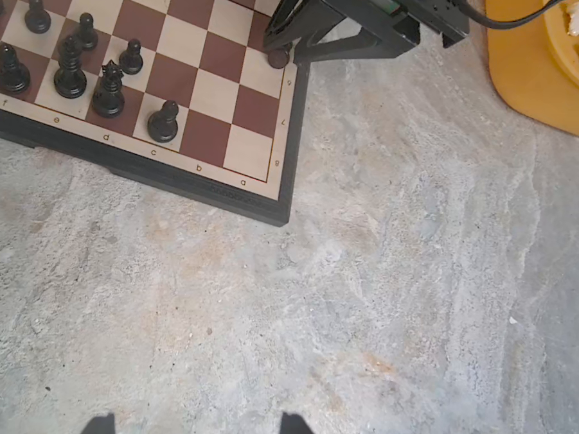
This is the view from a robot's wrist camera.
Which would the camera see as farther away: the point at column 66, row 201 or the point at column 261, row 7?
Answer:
The point at column 261, row 7
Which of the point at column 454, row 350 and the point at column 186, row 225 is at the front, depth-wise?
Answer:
The point at column 186, row 225
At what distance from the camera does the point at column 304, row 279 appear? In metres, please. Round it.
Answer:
0.31 metres
